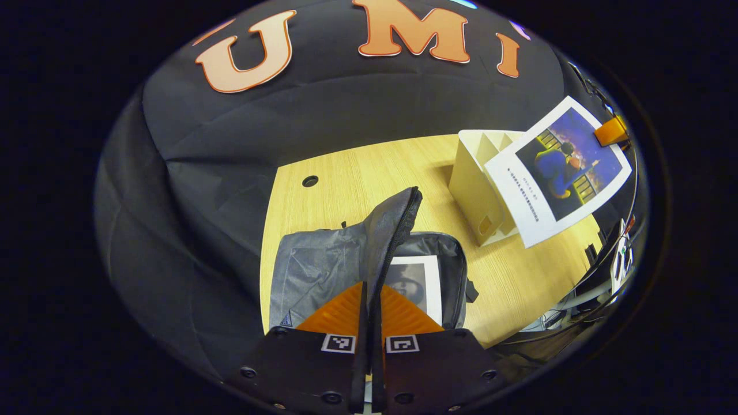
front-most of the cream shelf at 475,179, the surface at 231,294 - the cream shelf at 475,179
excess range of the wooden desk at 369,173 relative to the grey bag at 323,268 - 24 centimeters
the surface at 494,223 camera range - 31 centimeters
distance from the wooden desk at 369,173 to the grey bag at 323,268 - 37 centimeters
